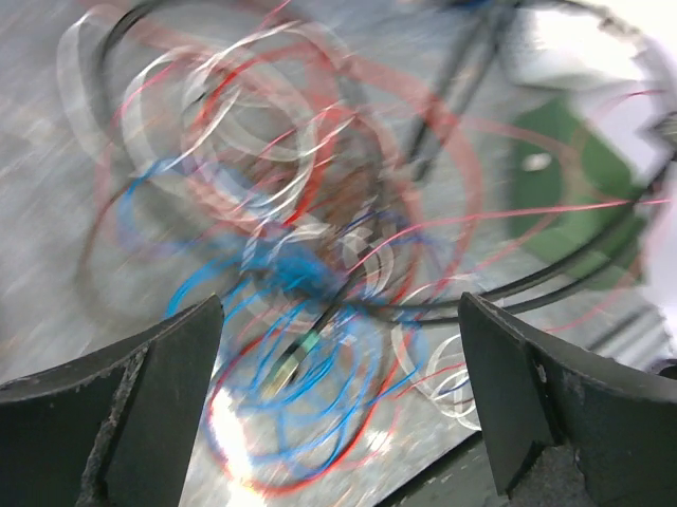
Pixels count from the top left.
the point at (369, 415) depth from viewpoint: 320 millimetres
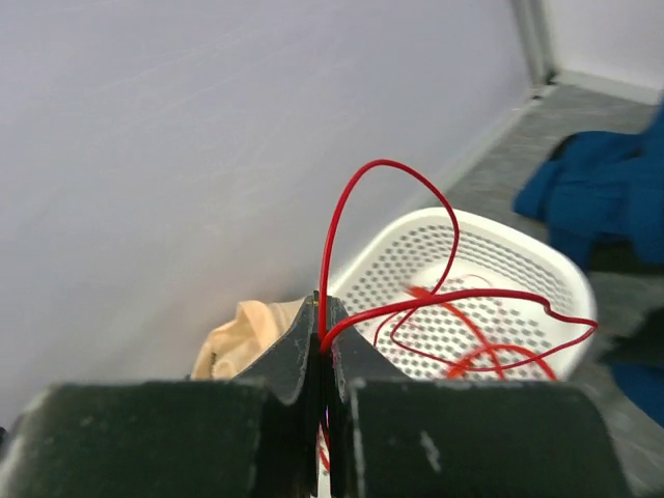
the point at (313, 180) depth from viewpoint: 564 millimetres
